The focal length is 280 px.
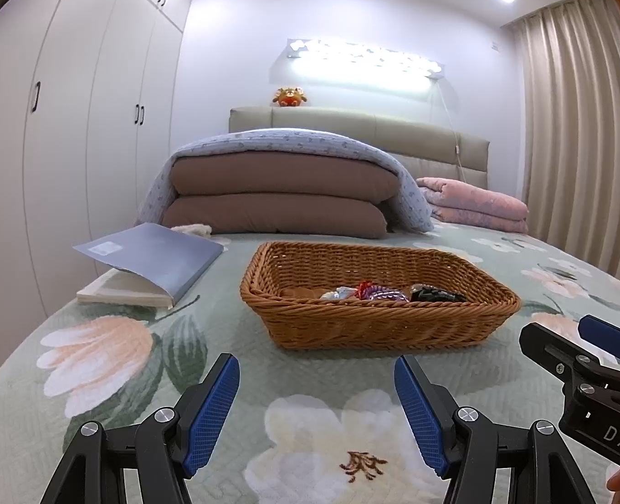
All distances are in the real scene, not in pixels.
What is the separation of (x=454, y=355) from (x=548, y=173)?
2.227 metres

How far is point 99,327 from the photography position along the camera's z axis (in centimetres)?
25.7

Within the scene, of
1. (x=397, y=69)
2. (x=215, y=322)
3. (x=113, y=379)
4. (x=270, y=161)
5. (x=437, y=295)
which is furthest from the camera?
(x=397, y=69)

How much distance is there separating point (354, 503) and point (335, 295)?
20.4 centimetres

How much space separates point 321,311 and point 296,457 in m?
0.107

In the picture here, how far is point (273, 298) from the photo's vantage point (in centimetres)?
21.4

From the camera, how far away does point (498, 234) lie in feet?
3.809

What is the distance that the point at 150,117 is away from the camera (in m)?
1.493

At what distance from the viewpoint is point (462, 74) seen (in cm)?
173.0

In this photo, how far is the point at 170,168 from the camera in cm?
67.1

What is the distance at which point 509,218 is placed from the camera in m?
1.275

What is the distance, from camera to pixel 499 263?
0.618 metres

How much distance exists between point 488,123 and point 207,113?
2.220 m

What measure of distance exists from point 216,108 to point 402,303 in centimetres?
209.3

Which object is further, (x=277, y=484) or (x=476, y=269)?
(x=476, y=269)

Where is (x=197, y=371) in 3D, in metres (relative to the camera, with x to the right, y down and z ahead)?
(-0.099, 0.101, 0.214)

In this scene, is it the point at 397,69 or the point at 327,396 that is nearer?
the point at 327,396

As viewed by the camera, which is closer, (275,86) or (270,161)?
(270,161)

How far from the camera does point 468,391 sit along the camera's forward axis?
195 mm

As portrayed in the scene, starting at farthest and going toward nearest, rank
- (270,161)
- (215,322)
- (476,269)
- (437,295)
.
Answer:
(270,161) > (476,269) > (215,322) > (437,295)

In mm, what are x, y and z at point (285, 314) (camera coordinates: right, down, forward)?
(-19, 47, 210)

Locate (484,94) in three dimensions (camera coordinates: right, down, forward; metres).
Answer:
(1.432, -1.384, 1.763)

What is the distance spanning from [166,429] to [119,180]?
5.442 feet
